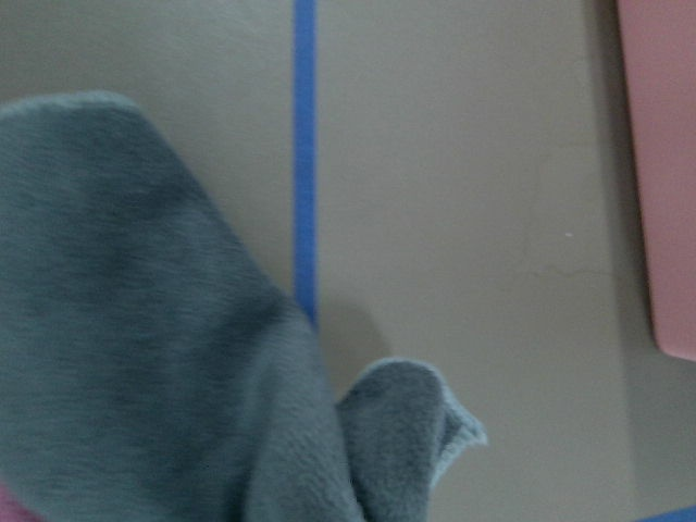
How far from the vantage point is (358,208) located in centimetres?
21.9

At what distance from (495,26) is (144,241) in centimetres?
19.5

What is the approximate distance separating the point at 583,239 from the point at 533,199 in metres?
0.04

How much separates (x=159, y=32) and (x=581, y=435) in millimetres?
273

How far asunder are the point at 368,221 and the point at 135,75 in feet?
0.35

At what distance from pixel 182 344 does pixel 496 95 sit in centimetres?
18.8

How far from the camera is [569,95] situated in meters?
0.27

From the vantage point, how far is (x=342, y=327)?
0.21 m

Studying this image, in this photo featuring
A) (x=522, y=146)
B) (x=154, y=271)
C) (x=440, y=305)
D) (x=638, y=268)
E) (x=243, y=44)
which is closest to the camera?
(x=154, y=271)

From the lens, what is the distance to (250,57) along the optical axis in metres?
0.21

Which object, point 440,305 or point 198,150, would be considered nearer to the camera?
point 198,150

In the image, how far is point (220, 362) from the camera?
18.1 cm

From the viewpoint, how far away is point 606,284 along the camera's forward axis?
27.1 cm

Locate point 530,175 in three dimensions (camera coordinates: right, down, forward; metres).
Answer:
(0.092, -0.043, 0.255)

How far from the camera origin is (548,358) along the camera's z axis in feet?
0.84

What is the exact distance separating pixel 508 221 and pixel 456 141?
4.7cm

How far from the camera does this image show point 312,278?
0.21 meters

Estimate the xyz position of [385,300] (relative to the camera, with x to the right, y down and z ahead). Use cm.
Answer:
(1.6, 1.8, 22.2)

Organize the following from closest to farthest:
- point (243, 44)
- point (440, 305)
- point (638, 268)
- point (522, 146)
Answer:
point (243, 44) → point (440, 305) → point (522, 146) → point (638, 268)

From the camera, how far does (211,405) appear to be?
0.17 metres

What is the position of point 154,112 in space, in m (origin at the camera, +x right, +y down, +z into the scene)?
(-0.073, -0.056, 0.190)

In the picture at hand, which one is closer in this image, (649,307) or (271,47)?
(271,47)
